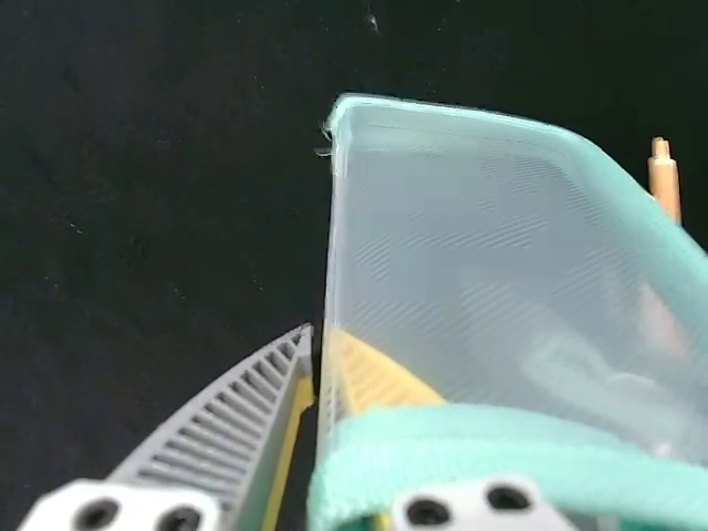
Prompt: What distance is the spot at (489,214) from the camera at, in meters? A rough figure will do.
Response: 0.22

Prompt: I need to know which is nearer the camera, the spot at (443,294) or the spot at (323,138).
Response: spot at (443,294)

Prompt: How far off is the spot at (466,239) from whoever took this picture, in meters? A rough figure will do.
Response: 0.21

Prompt: At what distance from the camera does the spot at (406,427) appear, in meters? A rough figure will do.
Response: 0.09

Prompt: Say whether the spot at (414,488) sits closer to the lens than the spot at (365,361) does. Write 1 for yes and 0 for no.
Response: 1

Prompt: Give me the direct distance from the spot at (443,294) to the spot at (466,239). Measure in meters. A rough figure will do.
Response: 0.03

